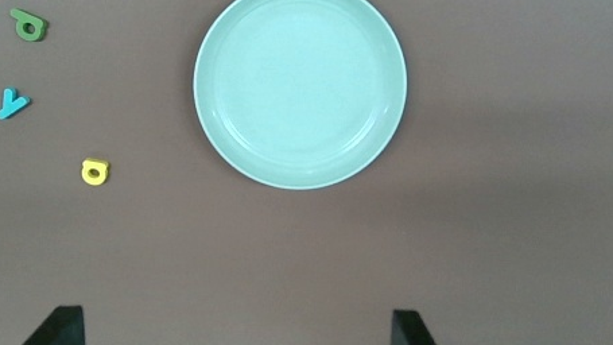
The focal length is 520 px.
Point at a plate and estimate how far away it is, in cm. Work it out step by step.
Location: (302, 81)
Endpoints: (194, 84), (406, 84)
Apparent size = 406 - 194 = 212 px
Physical size ≈ 19.7 cm
Distance from the camera = focal length * physical size / apparent size = 520 * 19.7 / 212 = 48.3 cm
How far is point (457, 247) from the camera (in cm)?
55.2
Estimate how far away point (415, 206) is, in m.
0.541
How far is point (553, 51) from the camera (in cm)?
50.3
